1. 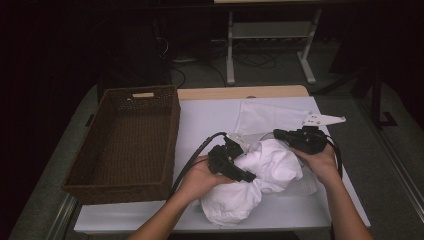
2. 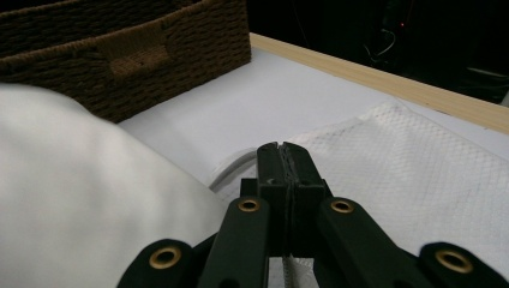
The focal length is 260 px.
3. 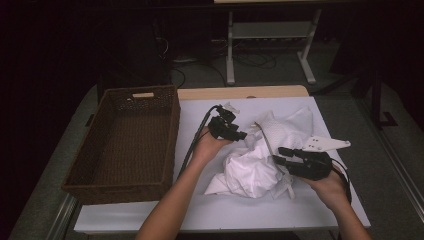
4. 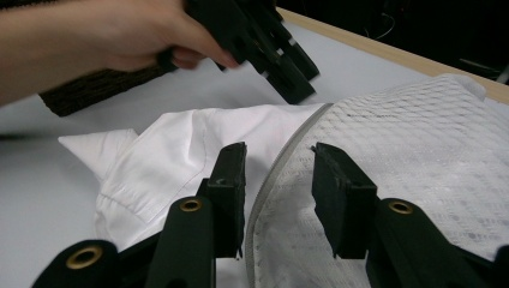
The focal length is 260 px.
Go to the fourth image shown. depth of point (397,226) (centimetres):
6.0
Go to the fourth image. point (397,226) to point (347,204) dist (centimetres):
1.3
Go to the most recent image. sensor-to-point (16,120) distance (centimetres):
32.5
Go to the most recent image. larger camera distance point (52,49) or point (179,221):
point (52,49)
